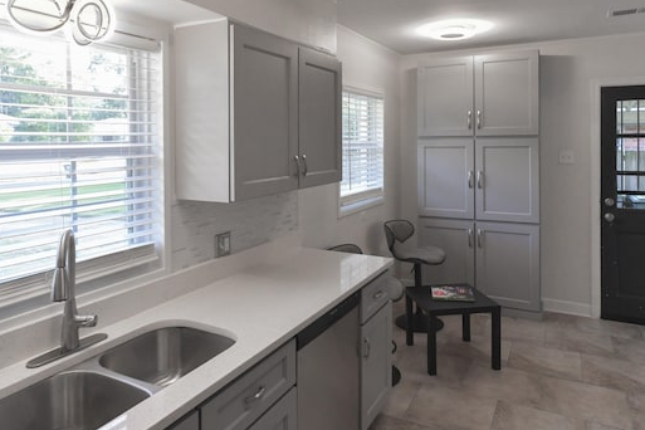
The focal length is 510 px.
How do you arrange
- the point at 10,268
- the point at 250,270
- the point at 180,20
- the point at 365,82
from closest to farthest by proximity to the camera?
1. the point at 10,268
2. the point at 180,20
3. the point at 250,270
4. the point at 365,82

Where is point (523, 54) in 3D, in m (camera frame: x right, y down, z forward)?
(1.66, -1.33, 4.28)

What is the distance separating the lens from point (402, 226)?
451 centimetres

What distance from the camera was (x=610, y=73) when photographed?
4.32 metres

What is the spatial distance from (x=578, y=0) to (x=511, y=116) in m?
1.20

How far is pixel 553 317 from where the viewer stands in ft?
15.0

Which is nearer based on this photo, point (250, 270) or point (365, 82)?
point (250, 270)

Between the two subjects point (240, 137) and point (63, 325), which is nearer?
point (63, 325)

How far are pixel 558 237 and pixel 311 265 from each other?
2863mm

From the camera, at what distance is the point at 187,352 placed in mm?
1879

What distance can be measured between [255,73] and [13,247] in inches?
44.6

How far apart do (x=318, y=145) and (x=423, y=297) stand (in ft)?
4.93

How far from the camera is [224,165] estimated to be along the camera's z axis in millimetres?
2041

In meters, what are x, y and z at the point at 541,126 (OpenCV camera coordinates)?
(1.91, -0.78, 4.57)

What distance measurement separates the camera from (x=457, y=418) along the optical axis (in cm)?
290

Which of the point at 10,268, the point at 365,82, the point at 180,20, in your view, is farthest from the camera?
the point at 365,82

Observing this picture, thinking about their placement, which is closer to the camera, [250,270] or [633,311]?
[250,270]

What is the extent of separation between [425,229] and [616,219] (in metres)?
1.56

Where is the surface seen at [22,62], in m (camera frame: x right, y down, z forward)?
(-0.96, -0.49, 1.57)

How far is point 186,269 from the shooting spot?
224 cm

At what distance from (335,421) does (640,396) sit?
2.07m

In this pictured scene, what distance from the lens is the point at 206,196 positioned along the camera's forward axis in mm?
2102

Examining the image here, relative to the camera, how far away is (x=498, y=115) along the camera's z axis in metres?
4.40
